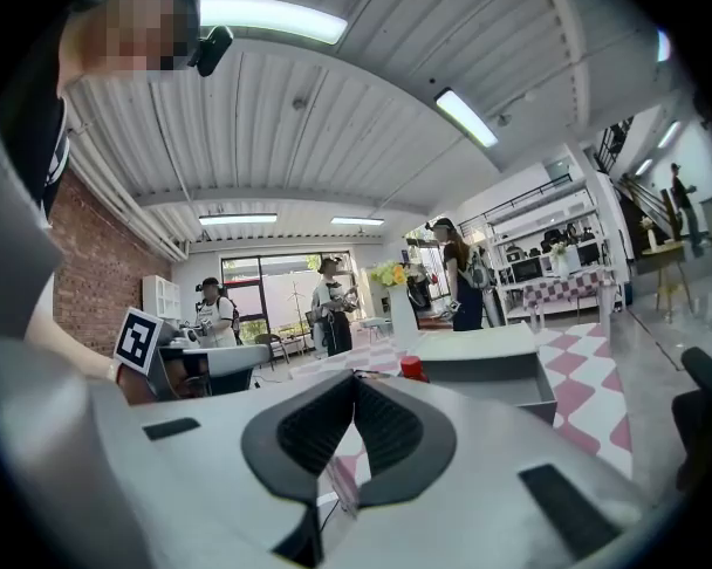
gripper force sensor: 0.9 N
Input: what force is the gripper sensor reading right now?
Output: 0.9 N
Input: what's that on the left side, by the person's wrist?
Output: It's a square black and white fiducial marker.
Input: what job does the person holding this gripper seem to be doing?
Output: They seem to be using the hand-held gripper to handle things on a table.
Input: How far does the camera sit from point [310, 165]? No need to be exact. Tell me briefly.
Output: Point [310, 165] sits 2.1 m from the camera.
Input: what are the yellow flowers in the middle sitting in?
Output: a tall white vase
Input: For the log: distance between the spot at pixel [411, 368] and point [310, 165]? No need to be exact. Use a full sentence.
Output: The spot at pixel [411, 368] and point [310, 165] sit about 2.7 m from each other.
